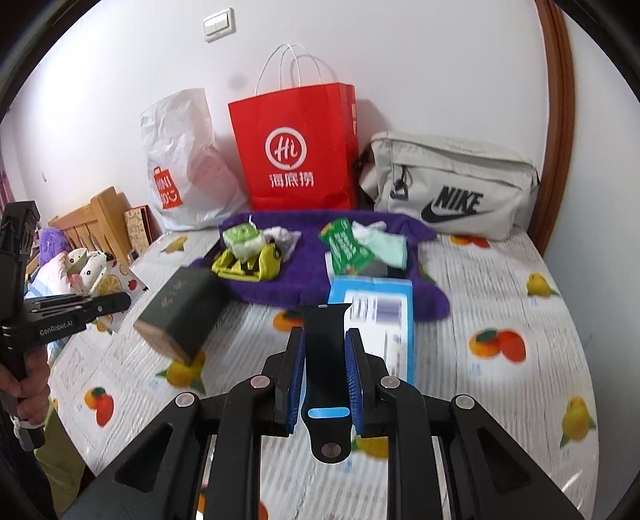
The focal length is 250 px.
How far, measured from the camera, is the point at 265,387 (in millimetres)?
75

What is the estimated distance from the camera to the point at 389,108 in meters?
0.434

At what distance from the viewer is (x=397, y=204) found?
1.402ft

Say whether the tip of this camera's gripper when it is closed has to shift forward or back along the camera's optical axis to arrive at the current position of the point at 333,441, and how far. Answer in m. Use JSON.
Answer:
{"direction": "back", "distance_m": 0.028}

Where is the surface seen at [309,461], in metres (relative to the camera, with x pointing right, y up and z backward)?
(-0.015, -0.172, -0.176)

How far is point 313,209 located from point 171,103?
1.251 ft

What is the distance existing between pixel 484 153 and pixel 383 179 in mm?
208

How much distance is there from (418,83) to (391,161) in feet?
0.697

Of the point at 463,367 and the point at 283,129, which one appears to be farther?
the point at 283,129

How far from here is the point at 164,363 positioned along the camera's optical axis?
26.5 centimetres

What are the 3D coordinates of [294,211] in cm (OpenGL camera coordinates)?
(-6.0, 11.9, -47.1)

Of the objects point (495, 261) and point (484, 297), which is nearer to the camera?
point (484, 297)

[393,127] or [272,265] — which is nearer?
[272,265]

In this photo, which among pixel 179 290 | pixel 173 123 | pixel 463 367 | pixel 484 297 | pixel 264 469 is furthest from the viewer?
pixel 173 123

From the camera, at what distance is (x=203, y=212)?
49.1cm

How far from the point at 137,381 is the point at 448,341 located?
0.409 metres

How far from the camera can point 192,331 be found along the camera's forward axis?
0.869ft

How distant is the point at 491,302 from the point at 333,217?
1.022 feet

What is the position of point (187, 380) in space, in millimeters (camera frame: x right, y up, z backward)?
(-169, -133, -246)

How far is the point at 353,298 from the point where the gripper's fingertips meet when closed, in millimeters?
123

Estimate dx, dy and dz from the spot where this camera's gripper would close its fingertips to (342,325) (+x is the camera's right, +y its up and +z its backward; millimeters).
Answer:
(8, 8, -3)

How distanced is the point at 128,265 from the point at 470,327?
118.4cm

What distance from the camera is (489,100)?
1.150 feet

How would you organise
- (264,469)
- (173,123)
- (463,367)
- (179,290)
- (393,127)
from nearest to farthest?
(264,469) < (463,367) < (179,290) < (173,123) < (393,127)

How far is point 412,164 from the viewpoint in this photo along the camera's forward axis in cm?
38.4

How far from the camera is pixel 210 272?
30.6cm

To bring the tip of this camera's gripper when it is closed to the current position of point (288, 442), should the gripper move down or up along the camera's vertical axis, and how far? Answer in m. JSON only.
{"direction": "down", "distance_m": 0.125}
